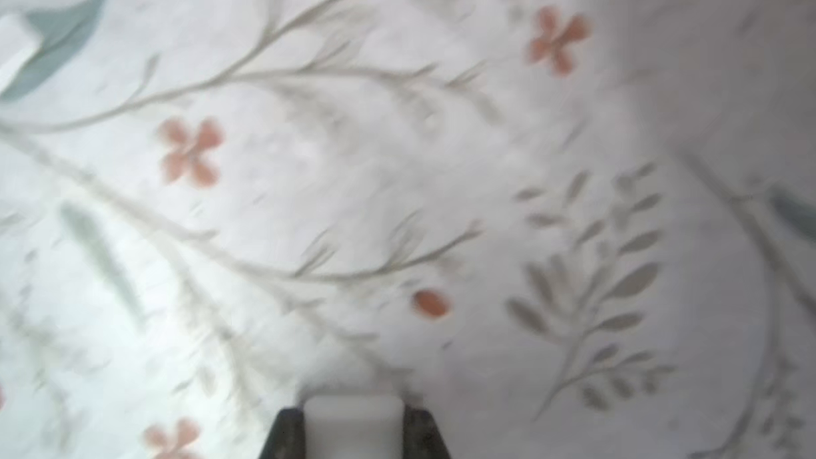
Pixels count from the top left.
1. How distant is the small white block at pixel (350, 437) from the gripper fingertips? (Unit: mm)
2mm.
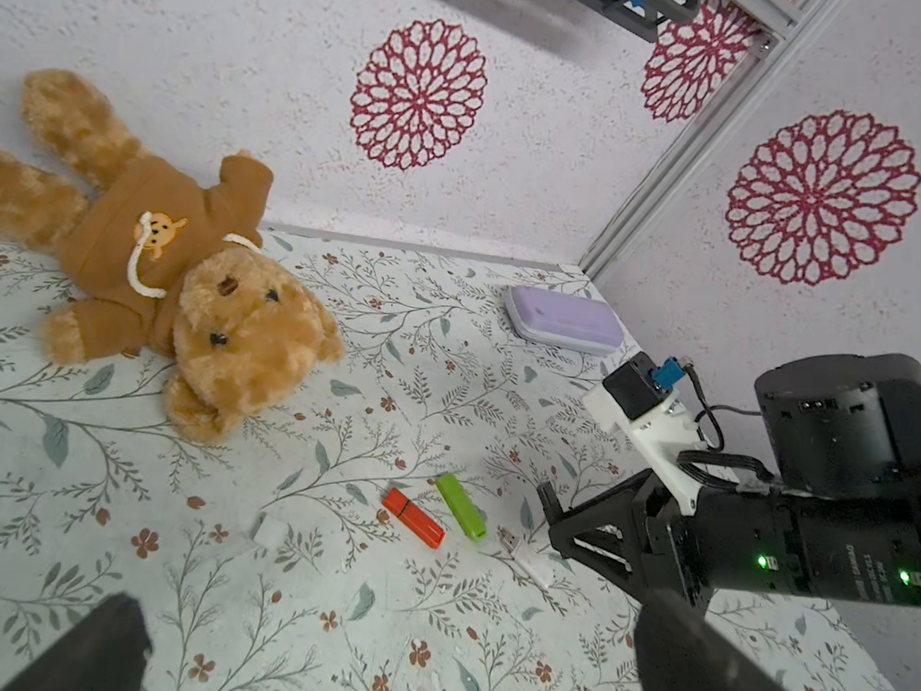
2. How distant is the drives at pixel (416, 521) from the gripper fingertips? (Unit: mm)
343mm.
